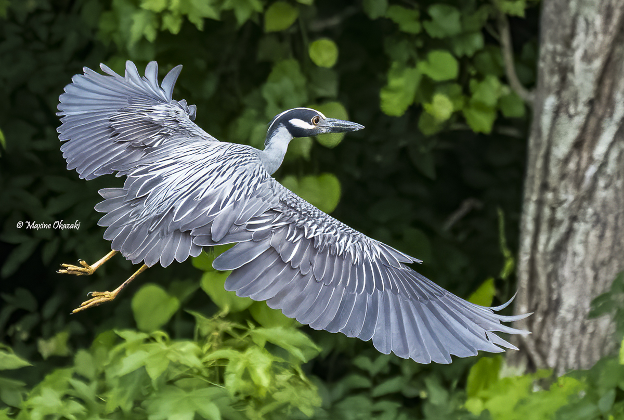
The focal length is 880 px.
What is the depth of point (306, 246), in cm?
133.0
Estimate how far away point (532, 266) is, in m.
1.77
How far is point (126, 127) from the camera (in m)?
1.43
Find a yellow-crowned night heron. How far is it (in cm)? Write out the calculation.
Position in the image: (252, 218)
Opposite edges: (62, 109), (499, 349)
Size in pixels = sqrt((499 - 62)^2 + (349 - 109)^2) = 499 px
Physical size ≈ 76.0 cm
Depth = focal length * physical size / size in pixels = 880 * 76.0 / 499 = 134.0 cm
